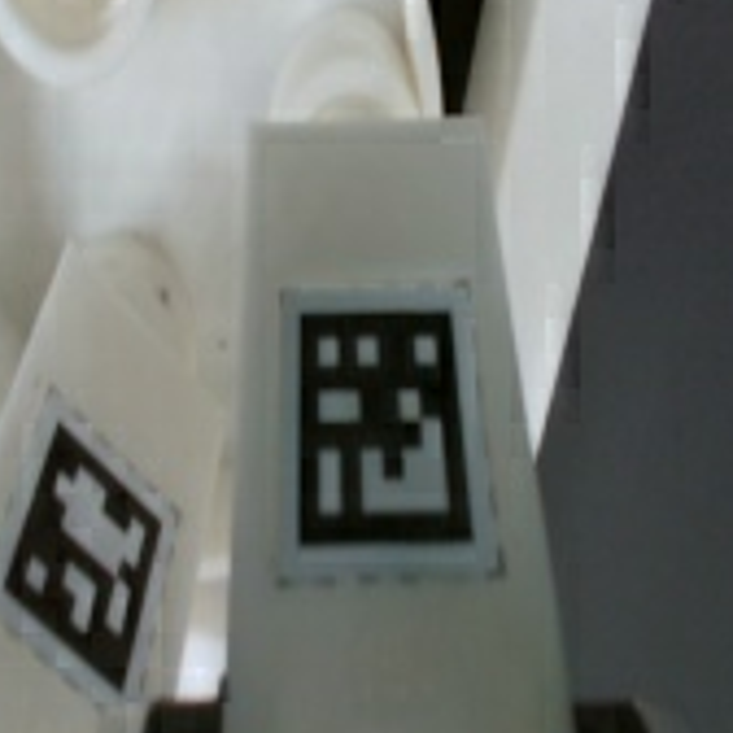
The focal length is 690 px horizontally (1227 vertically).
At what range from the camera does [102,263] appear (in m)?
0.14

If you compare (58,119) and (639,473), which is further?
(639,473)

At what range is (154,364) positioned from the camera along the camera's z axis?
13.5 centimetres

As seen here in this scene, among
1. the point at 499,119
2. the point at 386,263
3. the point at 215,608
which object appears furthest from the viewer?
the point at 215,608

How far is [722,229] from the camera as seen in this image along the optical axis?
17.3 centimetres

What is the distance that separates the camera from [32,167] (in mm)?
144

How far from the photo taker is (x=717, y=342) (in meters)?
0.18

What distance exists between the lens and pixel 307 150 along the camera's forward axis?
9.1 centimetres

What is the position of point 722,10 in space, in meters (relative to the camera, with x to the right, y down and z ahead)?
(0.079, -0.045, 0.158)

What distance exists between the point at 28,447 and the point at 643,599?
0.17 m

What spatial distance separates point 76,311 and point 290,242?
6.0 cm

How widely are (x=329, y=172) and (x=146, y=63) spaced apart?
70mm

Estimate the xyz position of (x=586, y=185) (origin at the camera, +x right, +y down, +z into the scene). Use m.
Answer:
(0.042, -0.019, 0.134)

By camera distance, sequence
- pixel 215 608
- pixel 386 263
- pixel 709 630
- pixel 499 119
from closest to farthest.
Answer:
pixel 386 263 < pixel 499 119 < pixel 215 608 < pixel 709 630

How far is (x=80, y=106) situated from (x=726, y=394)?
0.17 metres

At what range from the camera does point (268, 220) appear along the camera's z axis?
0.09 metres

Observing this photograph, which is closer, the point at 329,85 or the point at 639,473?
the point at 329,85

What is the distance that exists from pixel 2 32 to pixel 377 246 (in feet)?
0.24

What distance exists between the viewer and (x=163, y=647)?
0.12m

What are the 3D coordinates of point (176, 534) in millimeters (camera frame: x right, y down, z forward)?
(-35, 17, 126)

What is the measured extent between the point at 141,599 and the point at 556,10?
0.304 ft

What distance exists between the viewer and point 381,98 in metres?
0.13

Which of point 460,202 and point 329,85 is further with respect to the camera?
point 329,85
